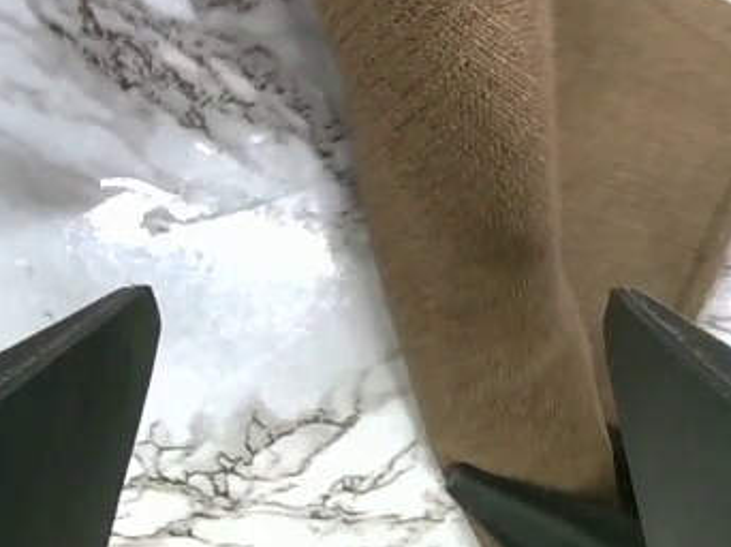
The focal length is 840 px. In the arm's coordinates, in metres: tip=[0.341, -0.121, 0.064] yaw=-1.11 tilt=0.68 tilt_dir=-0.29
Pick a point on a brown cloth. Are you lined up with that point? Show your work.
Brown cloth: at (644, 82)
Where the gripper would land if lowered straight down: (278, 212)
Gap right in the picture ≈ 0.105 m
Gap up in the picture ≈ 0.017 m
Picture right, in the arm's axes = (cos(yaw), sin(yaw)) = (cos(-1.11), sin(-1.11)) = (0.445, -0.896)
Picture up, in the arm's axes = (-sin(yaw), cos(yaw)) = (0.896, 0.445)
Move = gap right × picture right + gap up × picture up = 0.105 × (0.445, -0.896) + 0.017 × (0.896, 0.445) = (0.062, -0.087) m
Goal = tip + move = (0.341, -0.121) + (0.062, -0.087) = (0.403, -0.208) m
Distance to move = √(0.062² + (-0.087)²) = 0.107 m
Lined up (within 0.02 m)? 0.107 ≥ 0.02, so no
